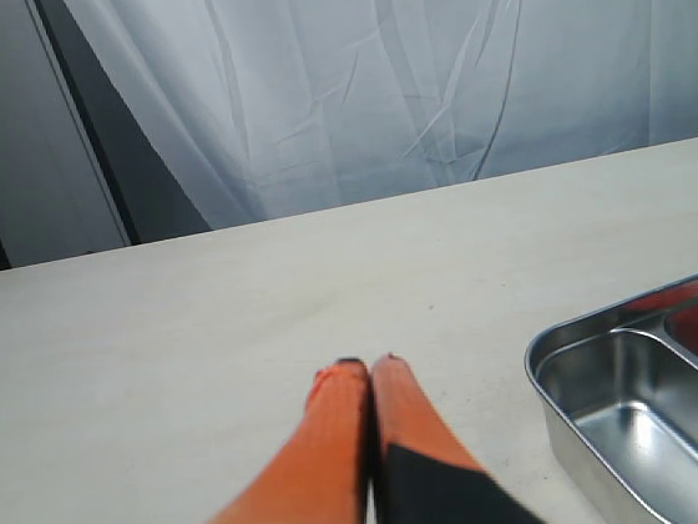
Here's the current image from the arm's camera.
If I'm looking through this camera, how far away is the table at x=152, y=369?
Approx. 18.9 inches
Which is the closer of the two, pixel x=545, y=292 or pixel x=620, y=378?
Pixel x=620, y=378
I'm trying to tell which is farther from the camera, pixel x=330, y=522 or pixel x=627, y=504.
Pixel x=627, y=504
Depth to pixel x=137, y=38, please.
Approx. 27.8 inches
